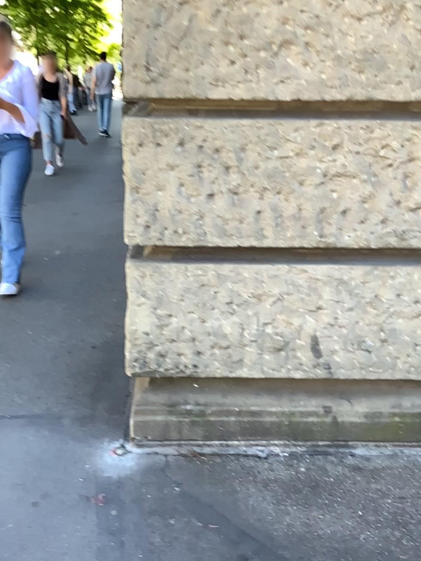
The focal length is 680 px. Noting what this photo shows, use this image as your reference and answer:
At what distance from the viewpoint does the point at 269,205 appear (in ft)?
7.80

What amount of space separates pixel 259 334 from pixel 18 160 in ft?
8.13

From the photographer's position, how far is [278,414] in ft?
8.64

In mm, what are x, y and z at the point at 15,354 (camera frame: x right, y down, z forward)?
(-983, 371, 3406)

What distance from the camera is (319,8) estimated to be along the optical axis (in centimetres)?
219

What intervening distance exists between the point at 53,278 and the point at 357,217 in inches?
107

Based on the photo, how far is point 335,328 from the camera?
2520mm

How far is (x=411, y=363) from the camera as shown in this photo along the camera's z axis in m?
2.58

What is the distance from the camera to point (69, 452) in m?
2.56

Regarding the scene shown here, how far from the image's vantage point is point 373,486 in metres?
2.42

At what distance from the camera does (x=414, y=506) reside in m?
2.33

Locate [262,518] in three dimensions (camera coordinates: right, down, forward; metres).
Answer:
(0.17, 0.78, 2.24)

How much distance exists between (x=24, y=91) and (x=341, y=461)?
10.1 feet

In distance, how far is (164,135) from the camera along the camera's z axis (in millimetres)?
2274

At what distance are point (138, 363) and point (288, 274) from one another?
638 millimetres

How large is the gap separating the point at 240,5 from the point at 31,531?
1791mm

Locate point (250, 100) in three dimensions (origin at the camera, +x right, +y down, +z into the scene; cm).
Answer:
(13, -60, 226)

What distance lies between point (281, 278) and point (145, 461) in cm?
84
